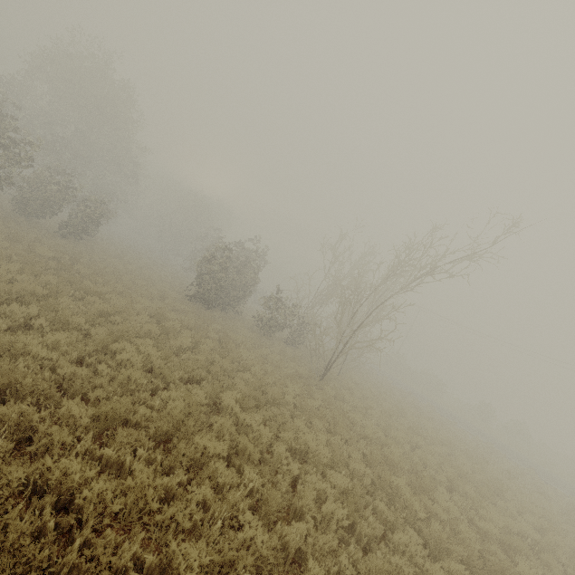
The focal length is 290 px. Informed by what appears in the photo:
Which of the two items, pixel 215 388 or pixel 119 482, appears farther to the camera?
pixel 215 388

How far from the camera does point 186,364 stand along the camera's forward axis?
29.8 ft

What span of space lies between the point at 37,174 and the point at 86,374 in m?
23.0

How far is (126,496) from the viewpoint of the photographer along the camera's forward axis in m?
4.40

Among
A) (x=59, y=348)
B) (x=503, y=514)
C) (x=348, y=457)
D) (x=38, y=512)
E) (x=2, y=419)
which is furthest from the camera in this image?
(x=503, y=514)

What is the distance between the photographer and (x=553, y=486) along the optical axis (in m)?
17.9

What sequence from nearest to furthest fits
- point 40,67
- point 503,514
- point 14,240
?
point 503,514 < point 14,240 < point 40,67

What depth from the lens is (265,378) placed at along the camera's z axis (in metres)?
11.1

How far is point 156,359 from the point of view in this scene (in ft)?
27.9

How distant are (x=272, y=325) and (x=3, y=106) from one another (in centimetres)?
2324

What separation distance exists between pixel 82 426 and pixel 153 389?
2528 millimetres

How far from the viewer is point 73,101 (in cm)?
2684

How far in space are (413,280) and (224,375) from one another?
1013 cm

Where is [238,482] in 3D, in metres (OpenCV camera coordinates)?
(-0.92, 3.69, 5.48)

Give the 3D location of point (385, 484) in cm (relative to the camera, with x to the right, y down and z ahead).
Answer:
(269, 543, 796)

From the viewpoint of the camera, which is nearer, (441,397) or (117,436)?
(117,436)

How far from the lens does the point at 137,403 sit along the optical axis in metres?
6.02

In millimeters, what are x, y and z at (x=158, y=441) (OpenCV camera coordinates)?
(-2661, 3196, 6011)

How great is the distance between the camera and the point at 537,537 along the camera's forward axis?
8551mm

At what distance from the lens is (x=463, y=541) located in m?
6.89

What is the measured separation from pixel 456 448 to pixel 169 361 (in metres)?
16.5

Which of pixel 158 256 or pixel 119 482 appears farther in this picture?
pixel 158 256

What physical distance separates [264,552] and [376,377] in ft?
93.0
